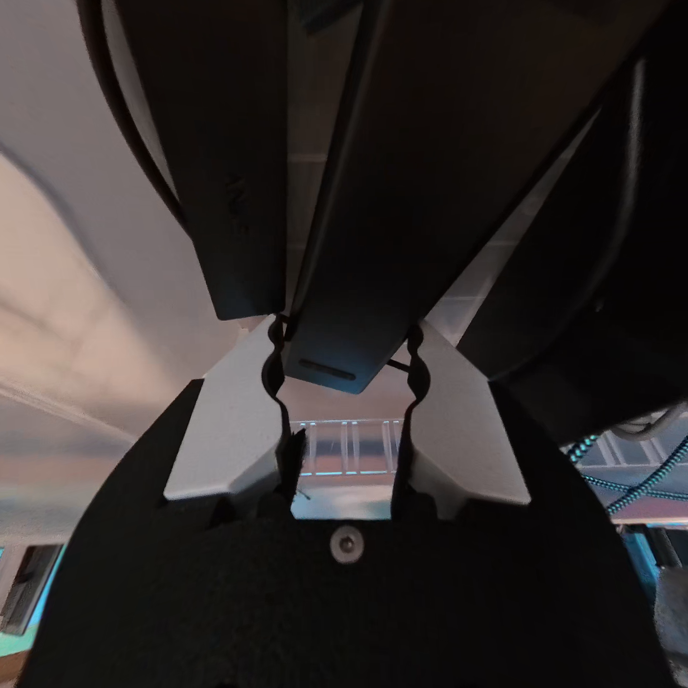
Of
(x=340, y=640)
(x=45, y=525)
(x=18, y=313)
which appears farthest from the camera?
(x=45, y=525)

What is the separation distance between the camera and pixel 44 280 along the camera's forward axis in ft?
0.42

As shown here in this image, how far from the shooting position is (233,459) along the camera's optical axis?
0.07 meters

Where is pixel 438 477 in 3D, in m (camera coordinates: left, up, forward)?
(-0.021, -0.030, 0.066)

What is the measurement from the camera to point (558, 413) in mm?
98

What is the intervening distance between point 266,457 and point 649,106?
119 mm

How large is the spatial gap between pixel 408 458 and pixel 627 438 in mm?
152

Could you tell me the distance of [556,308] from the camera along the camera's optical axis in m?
0.10

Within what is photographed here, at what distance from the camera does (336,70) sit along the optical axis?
0.08 meters

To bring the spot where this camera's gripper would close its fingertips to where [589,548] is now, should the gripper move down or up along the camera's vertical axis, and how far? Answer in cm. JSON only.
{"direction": "down", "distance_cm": 5.3}

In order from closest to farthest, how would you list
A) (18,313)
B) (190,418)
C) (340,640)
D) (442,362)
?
(340,640), (190,418), (442,362), (18,313)

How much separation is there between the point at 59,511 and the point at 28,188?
1.498 feet

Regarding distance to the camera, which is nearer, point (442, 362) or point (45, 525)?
point (442, 362)

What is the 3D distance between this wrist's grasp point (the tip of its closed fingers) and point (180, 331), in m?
0.10

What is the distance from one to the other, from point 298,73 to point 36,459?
49.0 centimetres

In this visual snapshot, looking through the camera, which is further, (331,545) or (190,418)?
(190,418)

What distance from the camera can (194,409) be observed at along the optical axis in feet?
0.26

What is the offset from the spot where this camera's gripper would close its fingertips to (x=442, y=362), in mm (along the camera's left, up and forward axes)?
(-34, -22, -53)

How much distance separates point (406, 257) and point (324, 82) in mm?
52

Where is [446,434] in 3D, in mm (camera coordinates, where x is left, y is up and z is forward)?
(-26, -23, 74)

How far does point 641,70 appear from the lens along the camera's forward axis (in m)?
0.07

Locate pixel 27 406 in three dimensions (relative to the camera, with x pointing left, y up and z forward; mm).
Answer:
(276, -54, 251)

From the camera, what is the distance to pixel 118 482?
63 millimetres

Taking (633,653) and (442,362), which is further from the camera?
(442,362)

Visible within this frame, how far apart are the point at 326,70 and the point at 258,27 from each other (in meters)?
0.03

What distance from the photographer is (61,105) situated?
3.17 inches

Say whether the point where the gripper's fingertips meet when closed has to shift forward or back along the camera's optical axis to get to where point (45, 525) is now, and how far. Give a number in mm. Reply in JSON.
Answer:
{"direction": "forward", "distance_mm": 237}
